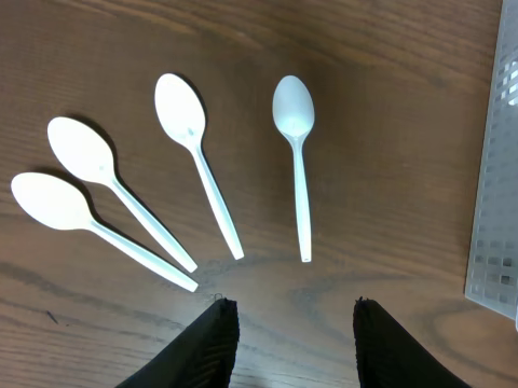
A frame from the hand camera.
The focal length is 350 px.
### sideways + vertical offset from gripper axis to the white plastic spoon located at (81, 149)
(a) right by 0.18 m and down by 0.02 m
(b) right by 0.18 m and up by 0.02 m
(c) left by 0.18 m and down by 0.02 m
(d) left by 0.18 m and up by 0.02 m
c

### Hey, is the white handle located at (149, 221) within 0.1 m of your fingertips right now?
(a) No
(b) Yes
a

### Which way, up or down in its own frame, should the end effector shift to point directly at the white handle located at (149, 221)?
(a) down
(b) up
a

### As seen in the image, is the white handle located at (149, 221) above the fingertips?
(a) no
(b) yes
b

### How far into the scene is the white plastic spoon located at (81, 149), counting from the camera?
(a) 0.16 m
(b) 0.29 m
b

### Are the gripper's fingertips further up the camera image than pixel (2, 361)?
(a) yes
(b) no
a

